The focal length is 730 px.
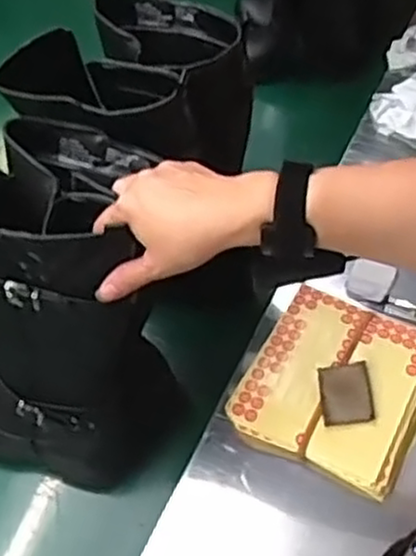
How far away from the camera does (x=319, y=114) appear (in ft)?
3.429

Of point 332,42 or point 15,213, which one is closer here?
point 15,213

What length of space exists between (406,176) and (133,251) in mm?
205

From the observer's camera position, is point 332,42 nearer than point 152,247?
No

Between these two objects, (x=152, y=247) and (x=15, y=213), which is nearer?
(x=152, y=247)

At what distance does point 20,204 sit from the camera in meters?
0.591

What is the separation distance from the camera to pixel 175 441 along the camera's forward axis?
2.642 ft

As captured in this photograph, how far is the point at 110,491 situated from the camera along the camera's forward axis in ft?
2.578

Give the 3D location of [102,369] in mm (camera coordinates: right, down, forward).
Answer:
(-100, 88, 726)

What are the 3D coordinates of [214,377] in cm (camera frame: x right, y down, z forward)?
(0.9, 10.8, 80.5)

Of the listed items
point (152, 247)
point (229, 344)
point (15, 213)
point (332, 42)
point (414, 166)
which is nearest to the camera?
point (414, 166)

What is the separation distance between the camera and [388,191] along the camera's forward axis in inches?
18.00

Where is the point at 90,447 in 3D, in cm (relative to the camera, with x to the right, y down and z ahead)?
(-11.2, 16.4, 73.4)

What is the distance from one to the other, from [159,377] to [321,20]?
51.9cm

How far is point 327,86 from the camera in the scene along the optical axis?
101.7cm

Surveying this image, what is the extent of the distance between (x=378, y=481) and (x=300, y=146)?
547mm

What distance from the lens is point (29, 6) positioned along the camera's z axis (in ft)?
4.529

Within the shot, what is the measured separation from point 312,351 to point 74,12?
96.6 cm

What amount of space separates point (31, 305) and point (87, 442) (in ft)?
0.647

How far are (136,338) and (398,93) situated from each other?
501mm

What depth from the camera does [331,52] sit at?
97.6 centimetres

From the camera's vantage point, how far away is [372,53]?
1.023 meters

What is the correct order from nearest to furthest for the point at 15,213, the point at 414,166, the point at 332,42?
1. the point at 414,166
2. the point at 15,213
3. the point at 332,42
